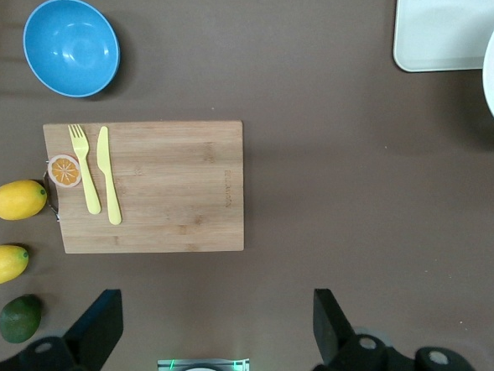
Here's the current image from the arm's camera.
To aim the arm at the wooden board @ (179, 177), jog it 9.2 cm left and 2.0 cm up.
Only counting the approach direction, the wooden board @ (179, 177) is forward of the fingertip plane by 40.0 cm.
